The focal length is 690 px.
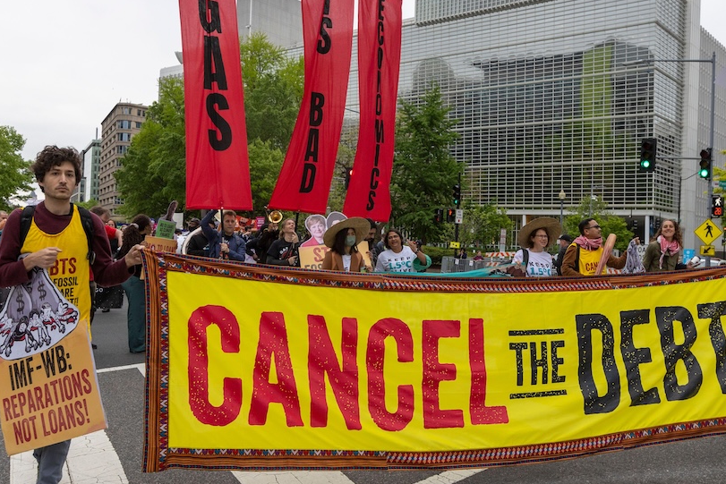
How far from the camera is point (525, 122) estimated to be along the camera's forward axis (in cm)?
6974

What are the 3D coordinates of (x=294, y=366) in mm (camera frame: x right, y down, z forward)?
(-382, 698, 3915)

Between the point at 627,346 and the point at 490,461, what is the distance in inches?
51.7

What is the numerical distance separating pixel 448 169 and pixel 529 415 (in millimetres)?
25229

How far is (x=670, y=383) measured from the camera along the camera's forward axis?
4.73 m

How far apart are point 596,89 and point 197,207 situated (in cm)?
6475

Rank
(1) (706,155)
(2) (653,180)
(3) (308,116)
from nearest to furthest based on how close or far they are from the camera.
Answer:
(3) (308,116)
(1) (706,155)
(2) (653,180)

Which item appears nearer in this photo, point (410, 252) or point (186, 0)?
point (186, 0)

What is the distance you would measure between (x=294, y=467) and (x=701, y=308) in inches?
125

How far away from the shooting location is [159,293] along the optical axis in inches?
143

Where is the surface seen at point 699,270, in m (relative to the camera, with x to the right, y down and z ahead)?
(2.48, 0.21, 5.09)

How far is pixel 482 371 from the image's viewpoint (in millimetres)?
4287

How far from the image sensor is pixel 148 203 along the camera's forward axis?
157 ft

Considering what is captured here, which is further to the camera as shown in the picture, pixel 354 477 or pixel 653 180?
pixel 653 180

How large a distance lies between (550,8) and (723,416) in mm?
69044

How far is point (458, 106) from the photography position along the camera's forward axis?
2883 inches

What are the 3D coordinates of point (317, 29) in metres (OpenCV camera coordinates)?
(-0.56, -2.62, 8.50)

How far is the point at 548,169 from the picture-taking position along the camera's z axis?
226ft

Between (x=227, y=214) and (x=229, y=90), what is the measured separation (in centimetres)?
252

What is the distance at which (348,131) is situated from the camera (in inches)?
2243

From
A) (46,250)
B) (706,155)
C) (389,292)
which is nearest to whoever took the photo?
(46,250)

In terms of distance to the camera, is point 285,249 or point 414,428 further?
point 285,249

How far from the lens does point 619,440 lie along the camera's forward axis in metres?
4.46
